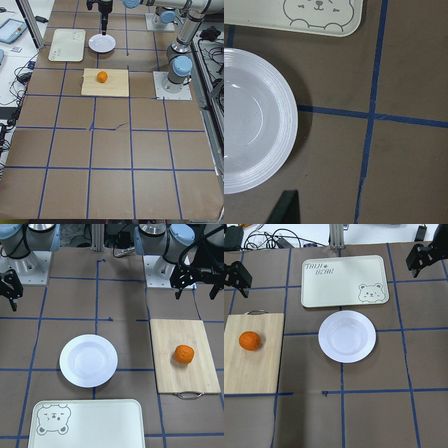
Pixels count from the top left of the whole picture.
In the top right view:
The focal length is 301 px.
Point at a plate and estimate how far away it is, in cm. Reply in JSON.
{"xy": [225, 118], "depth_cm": 48.7}
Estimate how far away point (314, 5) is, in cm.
49.6
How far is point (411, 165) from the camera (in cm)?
50.3
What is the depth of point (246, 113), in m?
0.488
